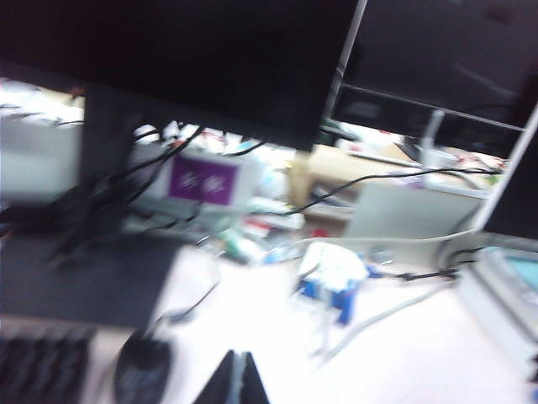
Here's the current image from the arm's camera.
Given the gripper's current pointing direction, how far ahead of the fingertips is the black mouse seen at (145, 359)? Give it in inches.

8.5 inches

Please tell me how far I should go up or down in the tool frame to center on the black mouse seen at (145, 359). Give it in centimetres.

down 27.2 centimetres

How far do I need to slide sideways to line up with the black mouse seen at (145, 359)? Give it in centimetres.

left 13.6 centimetres

